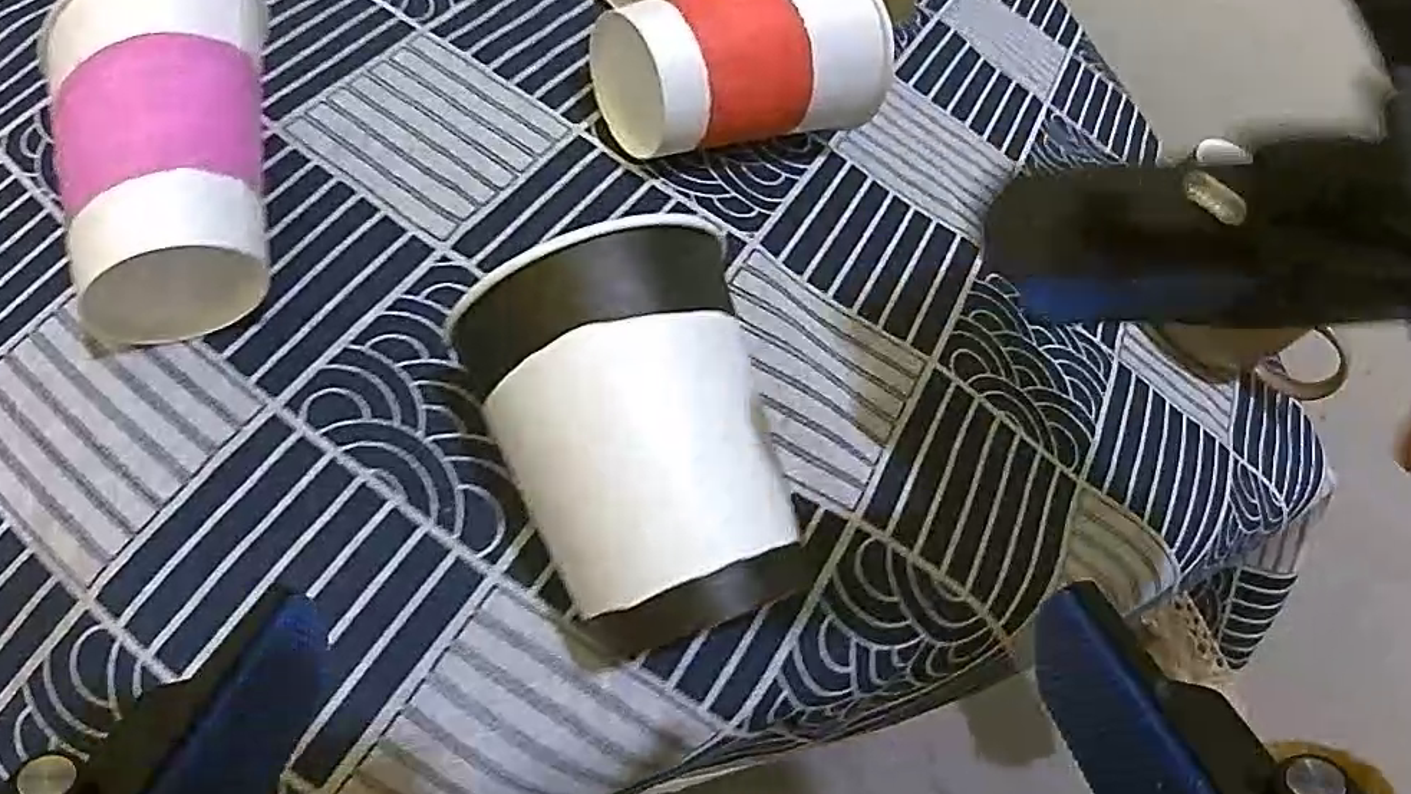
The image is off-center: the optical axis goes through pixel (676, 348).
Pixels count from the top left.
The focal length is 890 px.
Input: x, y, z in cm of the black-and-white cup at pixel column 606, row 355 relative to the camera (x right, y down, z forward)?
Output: (-1.8, 0.1, 19.3)
